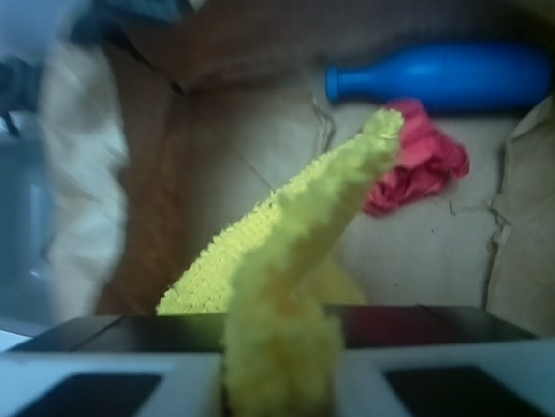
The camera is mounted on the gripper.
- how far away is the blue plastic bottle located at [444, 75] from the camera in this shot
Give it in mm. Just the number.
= 168
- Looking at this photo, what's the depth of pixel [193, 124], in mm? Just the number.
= 215
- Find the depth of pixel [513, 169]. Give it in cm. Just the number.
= 17.8
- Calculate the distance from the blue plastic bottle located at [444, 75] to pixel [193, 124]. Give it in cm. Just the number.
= 15.2
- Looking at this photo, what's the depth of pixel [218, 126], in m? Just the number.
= 0.213
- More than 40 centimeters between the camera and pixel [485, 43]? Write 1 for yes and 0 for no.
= 0
